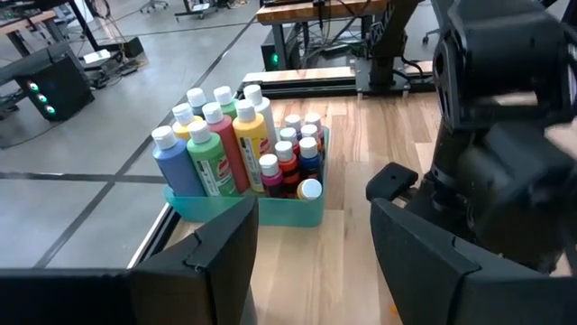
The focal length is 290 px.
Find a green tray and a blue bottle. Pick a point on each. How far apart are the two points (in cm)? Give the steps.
Green tray: pixel (287, 212), depth ≈ 42.8 cm
Blue bottle: pixel (171, 154), depth ≈ 40.5 cm
Gap across the image ≈ 18.1 cm
Depth gap = 42.8 - 40.5 = 2.3 cm
Distance = sqrt(gap across the image^2 + depth gap^2) = sqrt(18.1^2 + 2.3^2) = 18.2 cm
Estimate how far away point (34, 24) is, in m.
2.637
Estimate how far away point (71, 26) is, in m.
3.698
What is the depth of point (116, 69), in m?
3.531
